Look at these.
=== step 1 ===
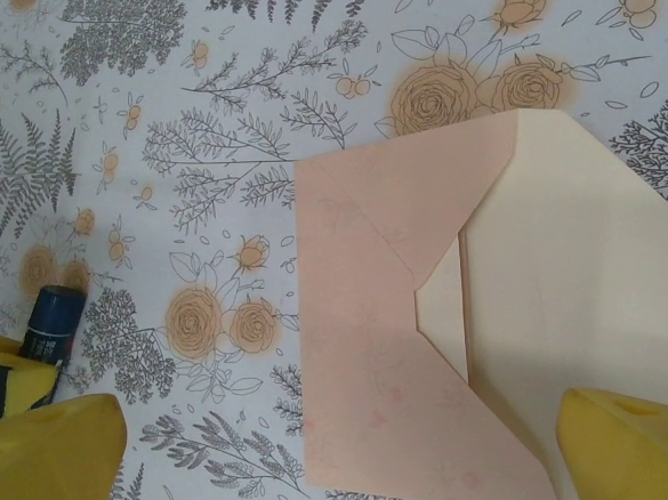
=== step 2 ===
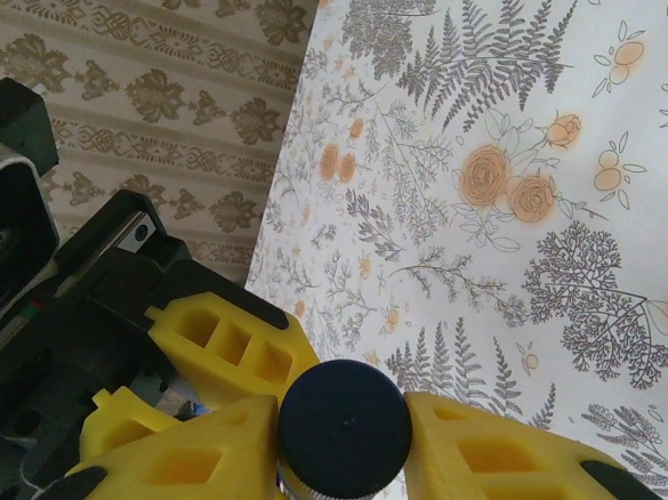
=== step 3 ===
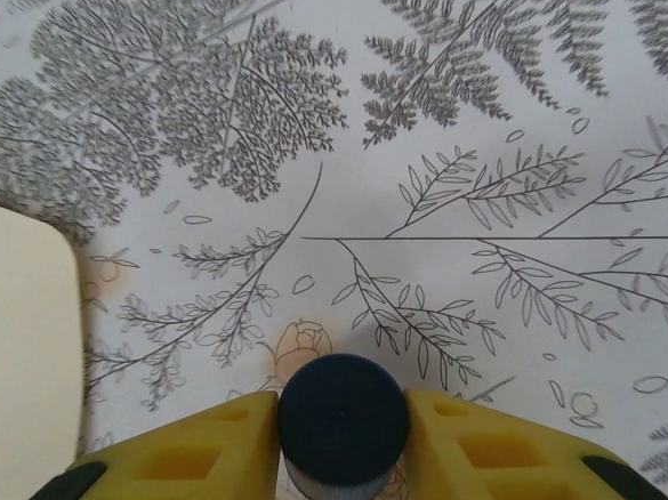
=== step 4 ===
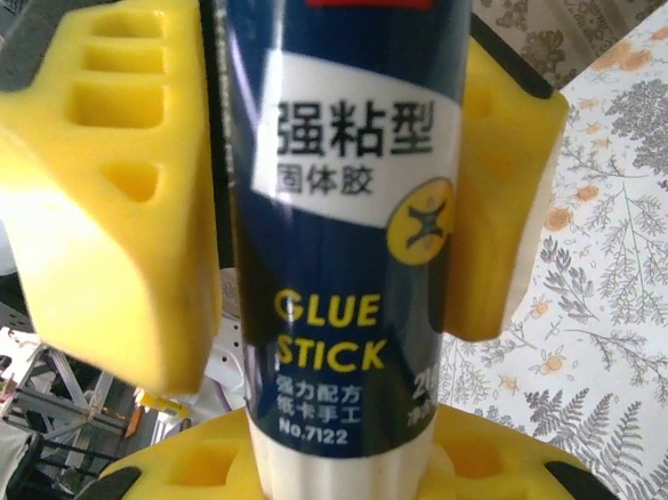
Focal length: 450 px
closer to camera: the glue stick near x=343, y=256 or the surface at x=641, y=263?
the glue stick near x=343, y=256
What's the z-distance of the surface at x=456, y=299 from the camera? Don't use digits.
five centimetres
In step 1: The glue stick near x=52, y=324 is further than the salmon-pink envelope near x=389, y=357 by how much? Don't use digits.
eight centimetres
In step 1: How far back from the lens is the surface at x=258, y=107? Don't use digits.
twenty-five centimetres
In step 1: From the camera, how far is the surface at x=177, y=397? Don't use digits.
twenty-five centimetres
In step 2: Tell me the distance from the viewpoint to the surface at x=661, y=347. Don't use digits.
nineteen centimetres
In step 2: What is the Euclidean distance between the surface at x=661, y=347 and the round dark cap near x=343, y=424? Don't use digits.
eighteen centimetres
